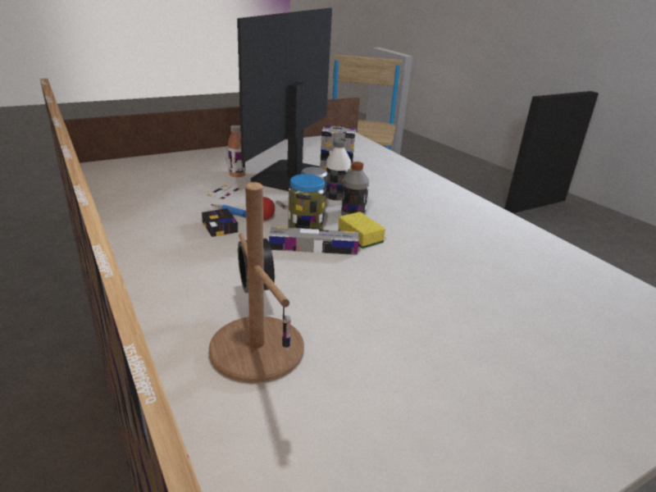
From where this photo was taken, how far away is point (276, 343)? 841 mm
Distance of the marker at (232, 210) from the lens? 1281 mm
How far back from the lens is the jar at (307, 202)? 1151 mm
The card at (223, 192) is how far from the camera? 1410 mm
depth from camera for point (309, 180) 1168 mm
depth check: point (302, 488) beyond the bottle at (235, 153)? No
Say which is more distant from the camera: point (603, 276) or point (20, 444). Point (20, 444)
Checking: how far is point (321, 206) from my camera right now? 1175 mm
